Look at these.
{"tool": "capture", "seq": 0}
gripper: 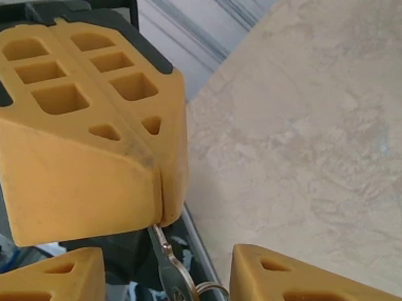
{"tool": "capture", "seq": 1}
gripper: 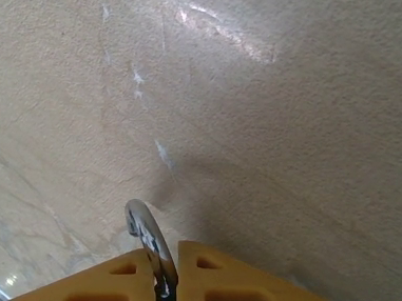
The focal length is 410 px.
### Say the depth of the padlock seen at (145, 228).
8.8 cm, roughly.

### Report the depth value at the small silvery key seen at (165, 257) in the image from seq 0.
It's roughly 8.6 cm from the lens.

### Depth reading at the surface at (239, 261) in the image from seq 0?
Roughly 8.6 cm from the viewpoint.

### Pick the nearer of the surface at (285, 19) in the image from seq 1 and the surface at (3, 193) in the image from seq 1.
It looks like the surface at (285, 19) in the image from seq 1 is nearer.

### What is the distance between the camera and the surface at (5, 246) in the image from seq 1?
The camera is 17.0 cm from the surface at (5, 246) in the image from seq 1.

